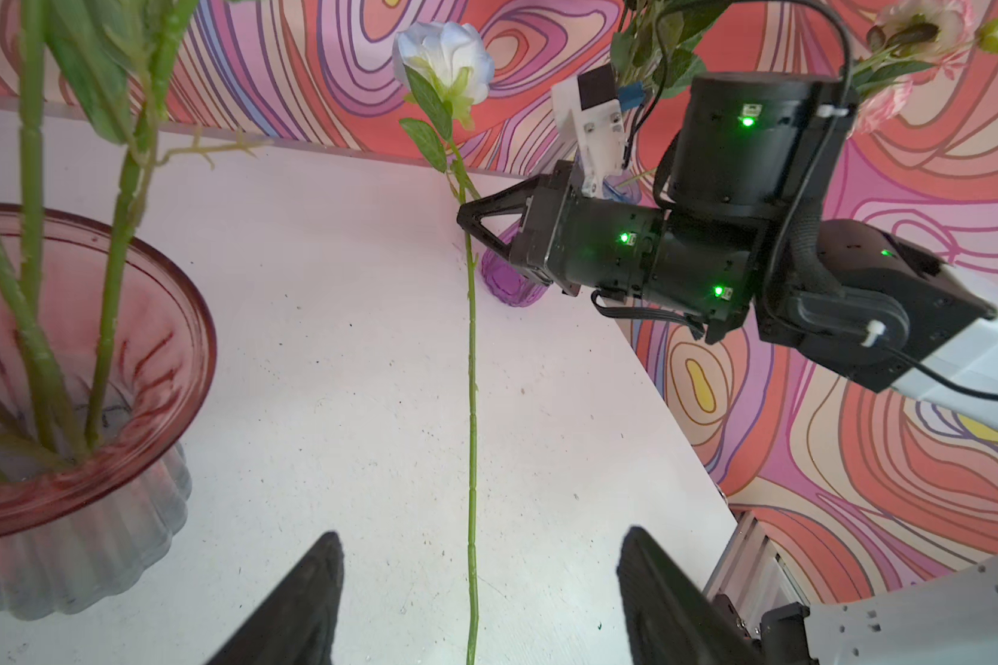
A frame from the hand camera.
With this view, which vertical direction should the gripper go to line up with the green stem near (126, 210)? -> Up.
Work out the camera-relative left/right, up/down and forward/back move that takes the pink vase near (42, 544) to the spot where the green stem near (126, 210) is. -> Right by 5.9 centimetres, then up by 11.6 centimetres, then back by 2.9 centimetres.
